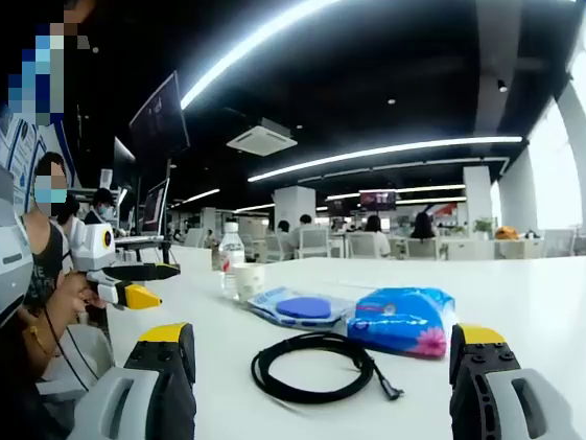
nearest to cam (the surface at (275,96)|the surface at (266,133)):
the surface at (275,96)
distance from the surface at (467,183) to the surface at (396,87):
3.17 meters
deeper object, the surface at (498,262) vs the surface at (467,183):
the surface at (467,183)
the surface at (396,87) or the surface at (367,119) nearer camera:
the surface at (396,87)
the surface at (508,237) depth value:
1.97 meters
